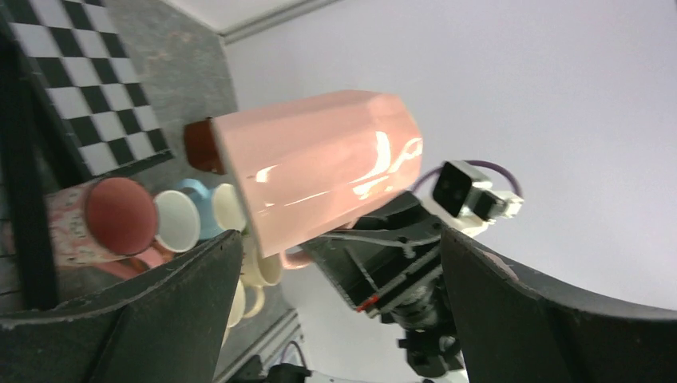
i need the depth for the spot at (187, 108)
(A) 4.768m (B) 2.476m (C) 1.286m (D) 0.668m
D

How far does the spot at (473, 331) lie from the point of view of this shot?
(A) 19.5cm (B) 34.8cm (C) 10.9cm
C

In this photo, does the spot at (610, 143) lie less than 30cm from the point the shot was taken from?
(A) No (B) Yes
A

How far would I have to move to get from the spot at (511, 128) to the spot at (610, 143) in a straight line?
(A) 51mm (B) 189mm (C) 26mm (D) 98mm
B

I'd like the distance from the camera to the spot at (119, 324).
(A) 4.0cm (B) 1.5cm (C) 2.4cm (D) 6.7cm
D

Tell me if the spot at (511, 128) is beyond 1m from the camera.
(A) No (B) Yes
A

